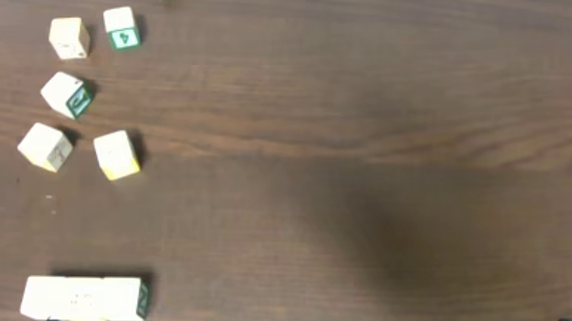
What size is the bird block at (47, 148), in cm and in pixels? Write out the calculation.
True span: about 4.0 cm
Opposite edges: (27, 133), (63, 160)
Span in pixels = sqrt((63 - 27)^2 + (160 - 133)^2) = 45 px
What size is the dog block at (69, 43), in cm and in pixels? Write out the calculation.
True span: about 4.1 cm
Opposite edges: (69, 18), (69, 58)
Span in pixels = 58 - 18 = 40 px
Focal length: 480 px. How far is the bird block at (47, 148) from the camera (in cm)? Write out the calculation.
Distance from the camera = focal length * true span / span in pixels = 480 * 4.0 / 45 = 42.7 cm
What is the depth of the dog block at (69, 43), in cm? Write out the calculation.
Distance from the camera = focal length * true span / span in pixels = 480 * 4.1 / 40 = 49.2 cm
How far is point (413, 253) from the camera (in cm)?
44.3
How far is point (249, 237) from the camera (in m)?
0.444
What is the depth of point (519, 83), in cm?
53.3
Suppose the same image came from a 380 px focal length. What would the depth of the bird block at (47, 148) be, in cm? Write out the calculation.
Distance from the camera = focal length * true span / span in pixels = 380 * 4.0 / 45 = 33.8 cm
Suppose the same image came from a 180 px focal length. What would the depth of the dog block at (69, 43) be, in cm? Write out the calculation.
Distance from the camera = focal length * true span / span in pixels = 180 * 4.1 / 40 = 18.4 cm
